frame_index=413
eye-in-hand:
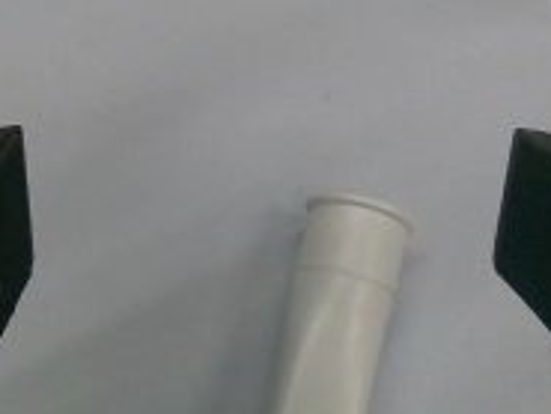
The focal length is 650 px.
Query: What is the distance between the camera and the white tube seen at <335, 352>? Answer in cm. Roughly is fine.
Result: approx. 14 centimetres
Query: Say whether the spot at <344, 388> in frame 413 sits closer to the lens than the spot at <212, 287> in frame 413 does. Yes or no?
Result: yes
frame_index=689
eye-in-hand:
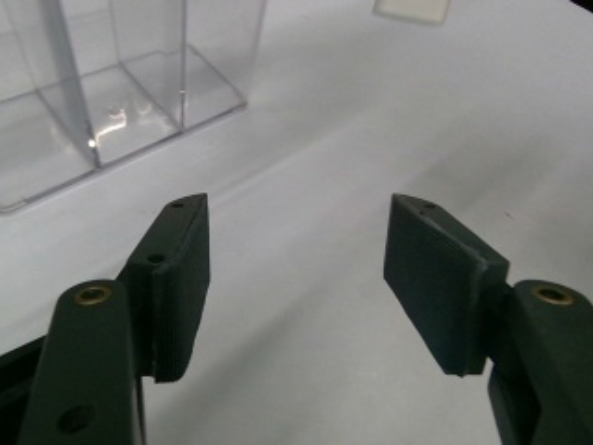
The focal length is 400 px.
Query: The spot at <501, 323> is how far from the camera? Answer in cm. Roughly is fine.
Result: approx. 7 centimetres
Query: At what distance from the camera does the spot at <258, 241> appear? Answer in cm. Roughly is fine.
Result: approx. 16 centimetres
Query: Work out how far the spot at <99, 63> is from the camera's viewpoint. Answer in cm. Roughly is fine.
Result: approx. 13 centimetres
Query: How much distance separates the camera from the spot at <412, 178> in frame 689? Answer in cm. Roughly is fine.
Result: approx. 21 centimetres
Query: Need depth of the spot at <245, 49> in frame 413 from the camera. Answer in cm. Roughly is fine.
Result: approx. 19 centimetres
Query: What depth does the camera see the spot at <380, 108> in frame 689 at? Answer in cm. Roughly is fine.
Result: approx. 23 centimetres
